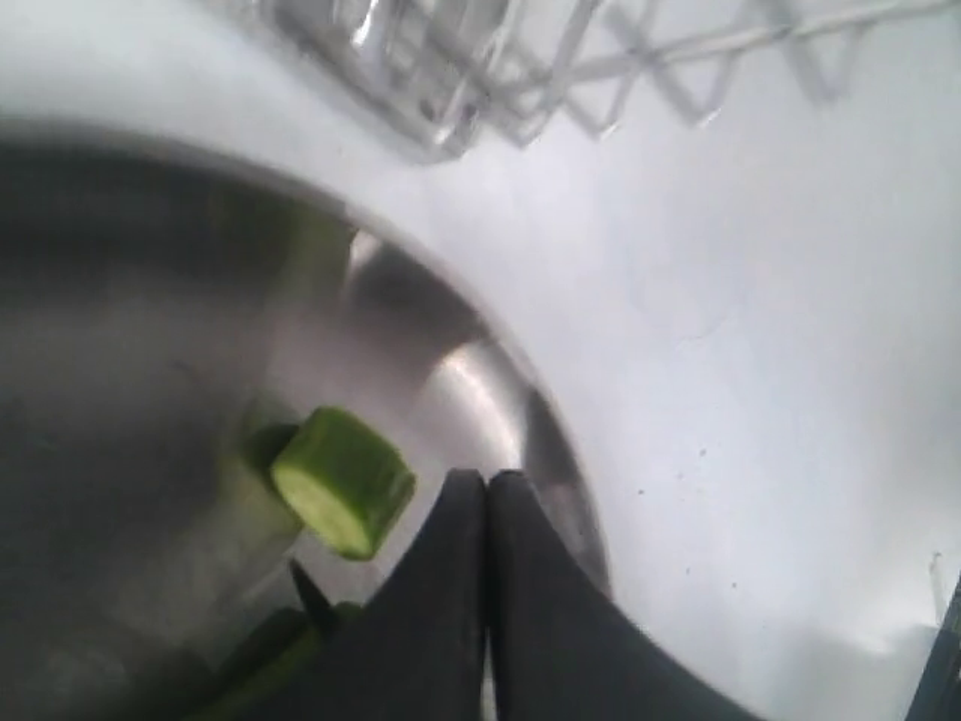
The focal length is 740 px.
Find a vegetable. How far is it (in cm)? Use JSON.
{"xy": [338, 473], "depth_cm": 13.9}
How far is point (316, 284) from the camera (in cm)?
15.1
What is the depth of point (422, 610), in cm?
7.7
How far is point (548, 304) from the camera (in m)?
0.21
